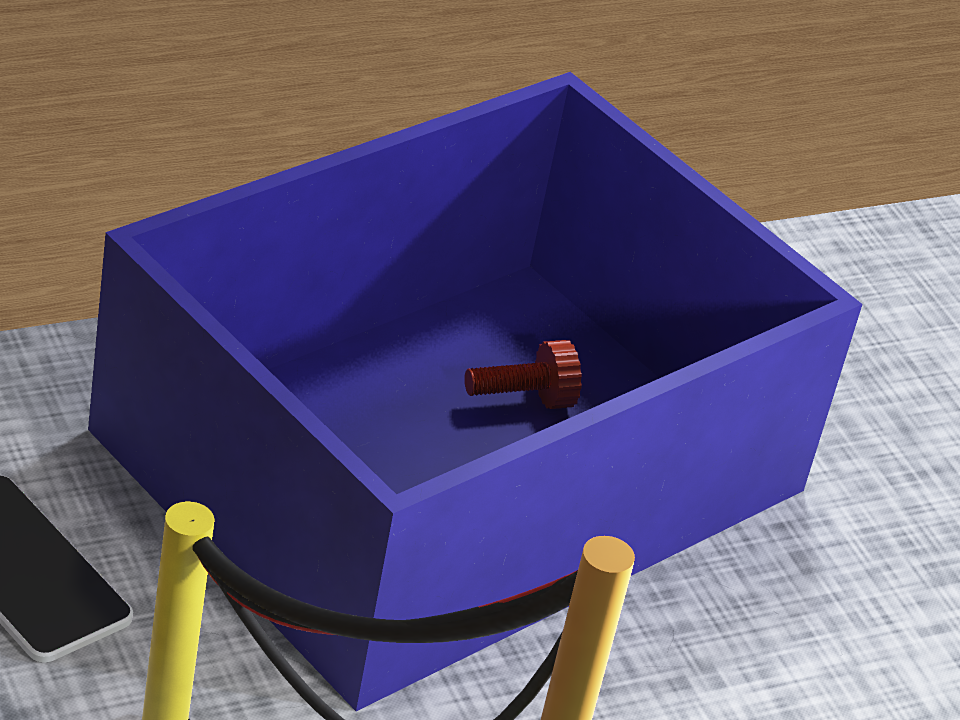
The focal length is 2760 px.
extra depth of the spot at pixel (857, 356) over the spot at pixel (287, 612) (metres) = 0.63
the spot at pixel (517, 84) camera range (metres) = 3.50
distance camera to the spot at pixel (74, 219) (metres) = 3.15
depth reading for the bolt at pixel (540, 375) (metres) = 1.94
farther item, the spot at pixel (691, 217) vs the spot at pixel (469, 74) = spot at pixel (469, 74)
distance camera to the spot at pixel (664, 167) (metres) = 1.93
